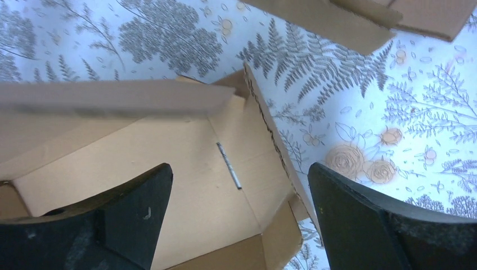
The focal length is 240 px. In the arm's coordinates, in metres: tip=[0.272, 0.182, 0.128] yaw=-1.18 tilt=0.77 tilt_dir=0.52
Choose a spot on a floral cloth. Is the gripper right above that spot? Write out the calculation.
Floral cloth: pixel (374, 112)
Where the gripper would land: (254, 141)
Error right in the picture ≈ 0.127 m
Error up in the picture ≈ 0.032 m
Picture right, in the arm's axes = (cos(yaw), sin(yaw)) = (cos(-1.18), sin(-1.18)) = (0.381, -0.925)
Picture up, in the arm's axes = (-sin(yaw), cos(yaw)) = (0.925, 0.381)
Move = error right × picture right + error up × picture up = 0.127 × (0.381, -0.925) + 0.032 × (0.925, 0.381) = (0.078, -0.105) m
New position = tip + move = (0.272, 0.182) + (0.078, -0.105) = (0.350, 0.077) m
Distance to move = √(0.078² + (-0.105)²) = 0.131 m
Lined up (within 0.02 m)? 0.131 ≥ 0.02, so no
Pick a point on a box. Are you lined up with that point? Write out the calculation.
Box: pixel (355, 22)
Where the gripper would land: (254, 141)
Error right in the picture ≈ 0.086 m
Error up in the picture ≈ 0.107 m
Picture right, in the arm's axes = (cos(yaw), sin(yaw)) = (cos(-1.18), sin(-1.18)) = (0.381, -0.925)
Picture up, in the arm's axes = (-sin(yaw), cos(yaw)) = (0.925, 0.381)
Move = error right × picture right + error up × picture up = 0.086 × (0.381, -0.925) + 0.107 × (0.925, 0.381) = (0.132, -0.039) m
New position = tip + move = (0.272, 0.182) + (0.132, -0.039) = (0.404, 0.143) m
Distance to move = √(0.132² + (-0.039)²) = 0.138 m
Lined up (within 0.02 m)? 0.138 ≥ 0.02, so no
